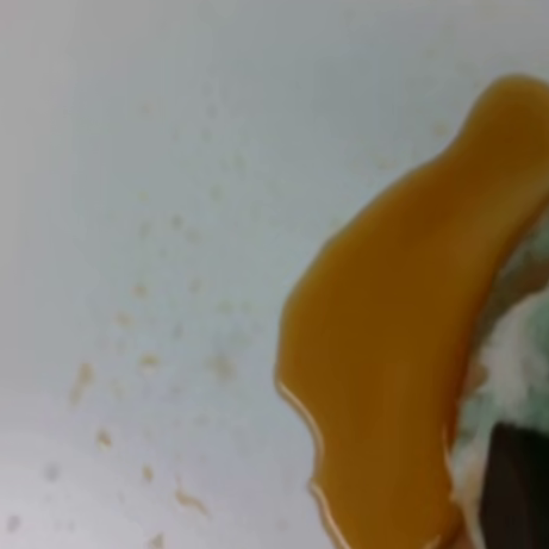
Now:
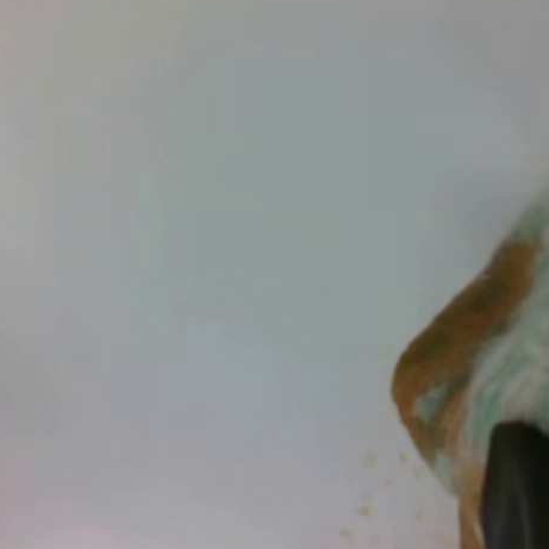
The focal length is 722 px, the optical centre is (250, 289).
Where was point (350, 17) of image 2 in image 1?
out of view
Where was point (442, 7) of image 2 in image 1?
out of view
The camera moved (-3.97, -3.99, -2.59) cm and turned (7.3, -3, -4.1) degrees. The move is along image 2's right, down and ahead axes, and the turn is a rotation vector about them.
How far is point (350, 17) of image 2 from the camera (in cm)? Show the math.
Match in image 1: out of view, so can't triangulate
Depth by eye: about 25.2 cm
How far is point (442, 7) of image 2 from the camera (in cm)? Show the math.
Match in image 1: out of view, so can't triangulate
Depth by eye: about 24.1 cm
